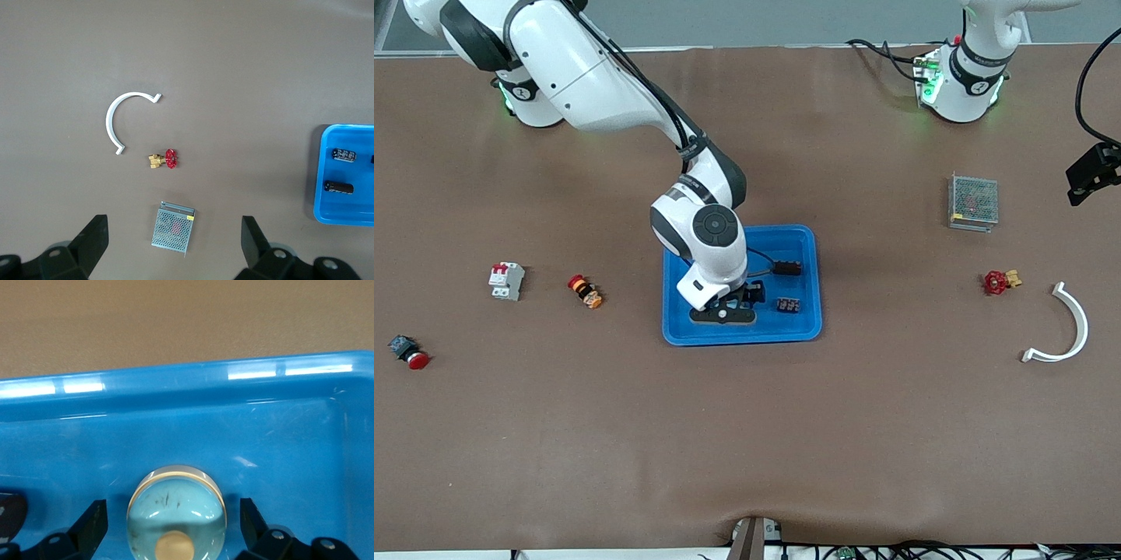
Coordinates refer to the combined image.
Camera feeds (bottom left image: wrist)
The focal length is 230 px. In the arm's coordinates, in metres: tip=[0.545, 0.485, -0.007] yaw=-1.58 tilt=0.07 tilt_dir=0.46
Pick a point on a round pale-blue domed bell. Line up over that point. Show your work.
Round pale-blue domed bell: at (177, 514)
Going straight down, the gripper lands at: (173, 503)
Offset right in the image ≈ 0.006 m
Offset up in the image ≈ 0.011 m (measured parallel to the ground, though from here the point appears below the landing spot)
Image right, in the arm's axes = (cos(yaw), sin(yaw)) = (cos(-1.58), sin(-1.58)) = (-0.009, -1.000)
Image up, in the arm's axes = (-sin(yaw), cos(yaw)) = (1.000, -0.009)
Move = offset right × image right + offset up × image up = 0.006 × (-0.009, -1.000) + 0.011 × (1.000, -0.009) = (0.011, -0.006) m
Target = tip + move = (0.545, 0.485) + (0.011, -0.006) = (0.556, 0.479) m
Distance to move = √(0.011² + (-0.006)²) = 0.013 m
Lined up before the move (within 0.02 m)? 0.013 < 0.02, so yes
